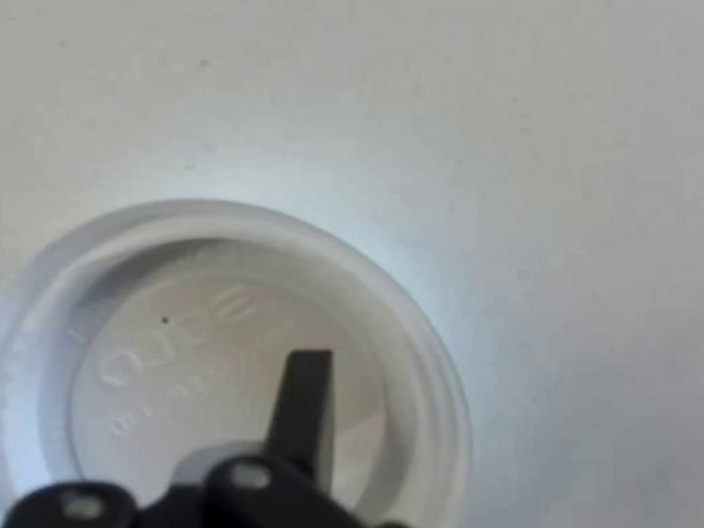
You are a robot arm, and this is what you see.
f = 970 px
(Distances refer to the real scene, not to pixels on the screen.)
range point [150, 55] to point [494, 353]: 3.4 inches
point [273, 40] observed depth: 7.1 inches
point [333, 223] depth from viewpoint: 7.3 inches
